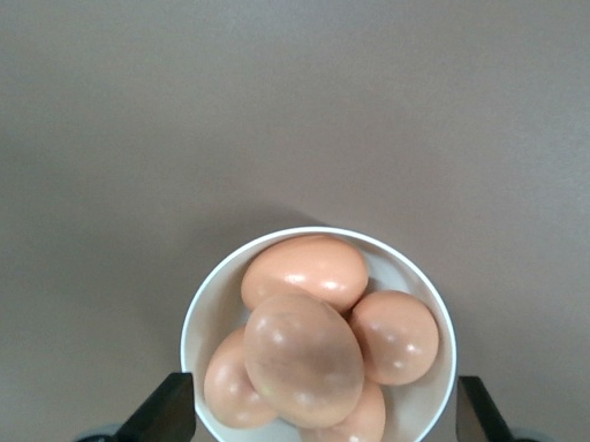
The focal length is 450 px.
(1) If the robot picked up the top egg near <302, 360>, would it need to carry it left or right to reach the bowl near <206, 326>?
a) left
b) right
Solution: a
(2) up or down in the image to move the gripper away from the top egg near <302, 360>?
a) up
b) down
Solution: b
